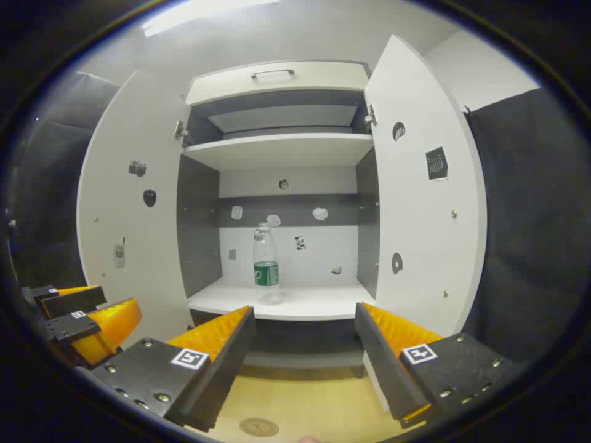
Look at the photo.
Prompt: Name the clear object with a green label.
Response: It is a bottle.

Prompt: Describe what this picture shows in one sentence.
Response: A fisheye view shows an open white cabinet with a clear bottle on its lower shelf, with black and orange gripper fingers in the foreground.

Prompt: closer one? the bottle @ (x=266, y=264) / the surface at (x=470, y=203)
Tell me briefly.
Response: the surface at (x=470, y=203)

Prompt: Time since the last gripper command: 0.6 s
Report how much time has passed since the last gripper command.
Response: 0.6 s have passed since the last gripper command.

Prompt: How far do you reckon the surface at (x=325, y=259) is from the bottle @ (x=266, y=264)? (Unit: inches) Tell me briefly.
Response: Straight line: 10.2 inches.

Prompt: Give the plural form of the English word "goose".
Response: The plural of "goose" is "geese".

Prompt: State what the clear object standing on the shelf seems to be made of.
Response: Clear plastic

